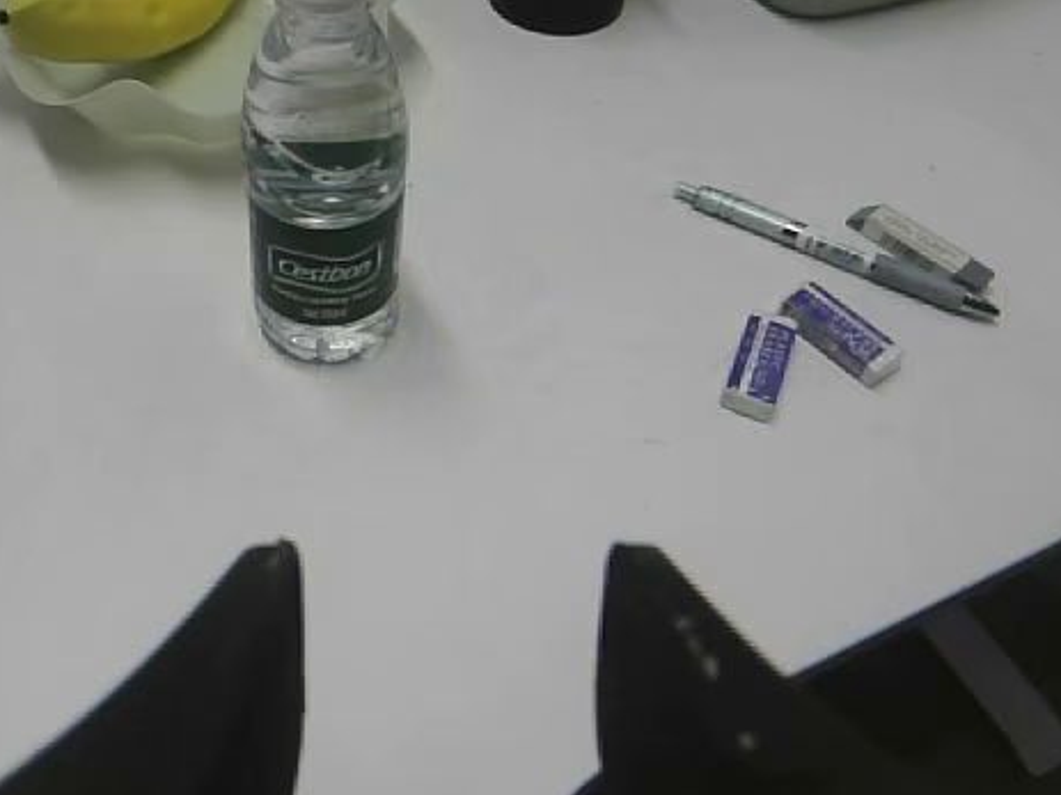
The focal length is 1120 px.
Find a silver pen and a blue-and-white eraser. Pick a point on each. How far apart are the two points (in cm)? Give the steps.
Silver pen: pixel (885, 271), depth ≈ 49.4 cm
Blue-and-white eraser: pixel (761, 358), depth ≈ 45.1 cm
Difference in the image plane ≈ 7.6 cm
Depth difference = 49.4 - 45.1 = 4.3 cm
Straight-line distance = √(difference in the image plane² + depth difference²) = √(7.6² + 4.3²) = 8.7 cm
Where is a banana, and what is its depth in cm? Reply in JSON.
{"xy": [145, 19], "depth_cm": 53.1}
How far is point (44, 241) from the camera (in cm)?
48.5
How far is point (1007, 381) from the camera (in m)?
0.466
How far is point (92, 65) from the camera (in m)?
0.546
